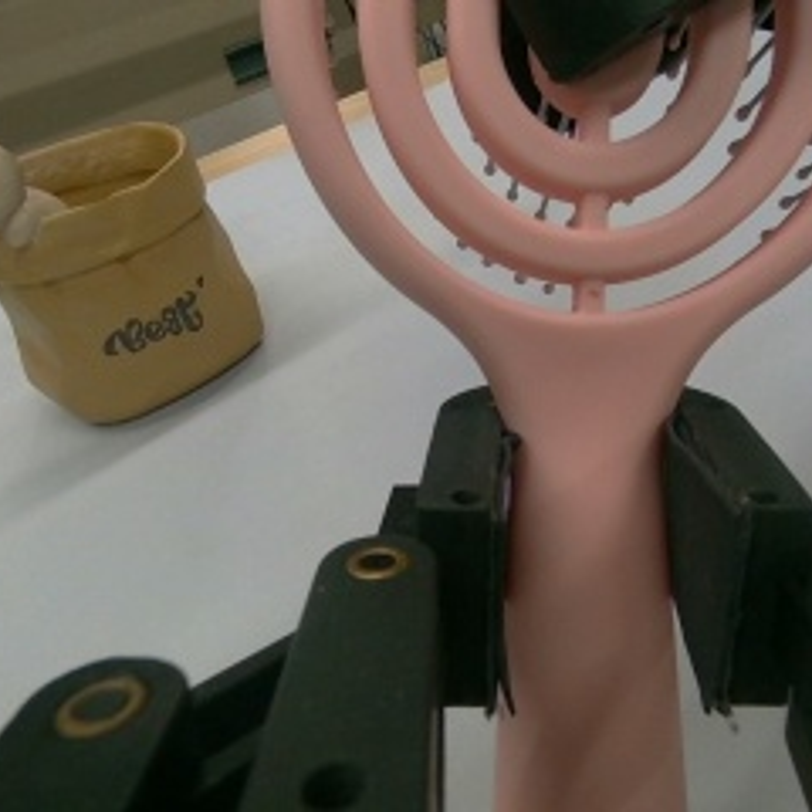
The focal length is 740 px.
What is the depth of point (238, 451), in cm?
24.6
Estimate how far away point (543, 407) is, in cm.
8.3
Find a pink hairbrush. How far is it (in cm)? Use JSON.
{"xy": [587, 367], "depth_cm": 8.1}
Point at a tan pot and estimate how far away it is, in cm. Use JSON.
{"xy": [126, 292], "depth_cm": 23.7}
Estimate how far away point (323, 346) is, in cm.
28.3
